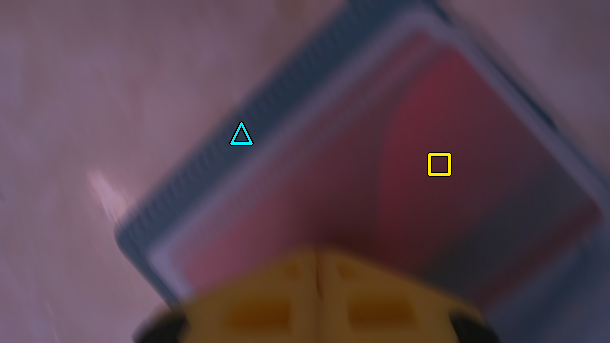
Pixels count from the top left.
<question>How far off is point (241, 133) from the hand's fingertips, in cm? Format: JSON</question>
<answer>{"estimate_cm": 4.1}</answer>
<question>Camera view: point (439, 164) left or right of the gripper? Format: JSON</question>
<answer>{"estimate": "right"}</answer>
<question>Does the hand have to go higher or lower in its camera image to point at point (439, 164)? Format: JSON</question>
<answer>{"estimate": "up"}</answer>
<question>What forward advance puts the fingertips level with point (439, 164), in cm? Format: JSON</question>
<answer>{"estimate_cm": 1.9}</answer>
